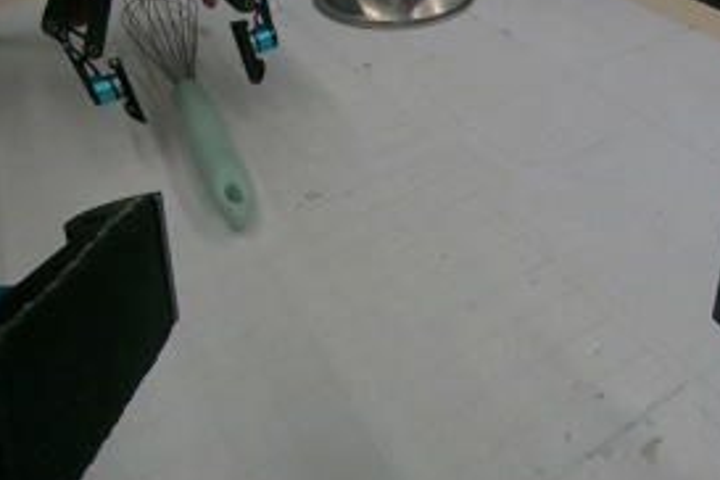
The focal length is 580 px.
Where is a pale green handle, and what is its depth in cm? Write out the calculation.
Position in the image: (225, 180)
Opposite edges: (194, 163), (234, 143)
Size in the image = √((234 - 194)² + (163 - 143)²) = 45 px
Physical size ≈ 2.5 cm
Distance = focal length · physical size / size in the image = 580 · 2.5 / 45 = 32.2 cm
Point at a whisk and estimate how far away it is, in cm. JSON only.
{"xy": [159, 3], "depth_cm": 52.2}
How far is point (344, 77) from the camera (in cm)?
41.5
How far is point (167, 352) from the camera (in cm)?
24.8
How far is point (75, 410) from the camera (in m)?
0.066
